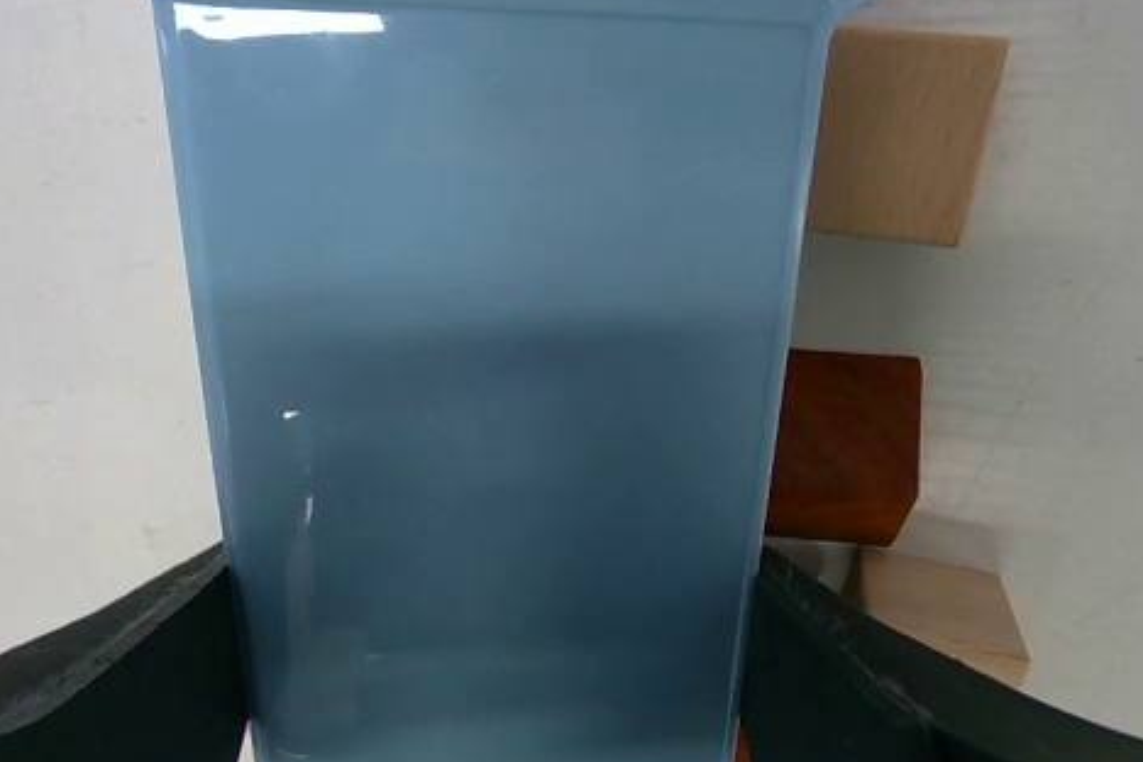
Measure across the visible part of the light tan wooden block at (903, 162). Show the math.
Real span: about 3.1 cm
Opposite edges: (893, 238), (921, 32)
Span in pixels = sqrt((921 - 893)^2 + (238 - 32)^2) = 208 px
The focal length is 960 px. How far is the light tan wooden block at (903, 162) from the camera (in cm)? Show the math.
Distance from the camera = focal length * real span / span in pixels = 960 * 3.1 / 208 = 14.3 cm
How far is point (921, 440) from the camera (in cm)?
18.6
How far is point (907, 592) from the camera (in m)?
0.183
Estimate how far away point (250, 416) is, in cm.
11.6
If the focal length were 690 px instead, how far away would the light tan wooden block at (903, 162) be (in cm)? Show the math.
Distance from the camera = focal length * real span / span in pixels = 690 * 3.1 / 208 = 10.3 cm
